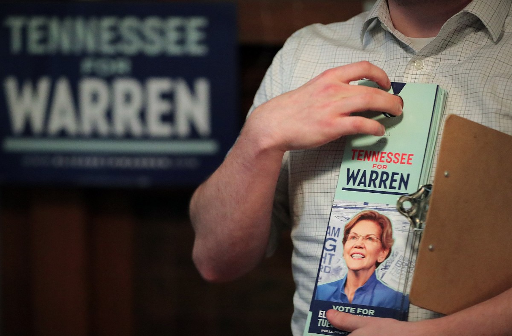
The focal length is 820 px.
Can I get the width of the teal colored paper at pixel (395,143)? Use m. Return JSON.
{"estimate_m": 0.093}
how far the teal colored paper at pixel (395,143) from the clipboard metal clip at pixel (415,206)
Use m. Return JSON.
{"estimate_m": 0.074}
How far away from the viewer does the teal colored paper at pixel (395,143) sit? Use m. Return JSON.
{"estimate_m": 0.910}
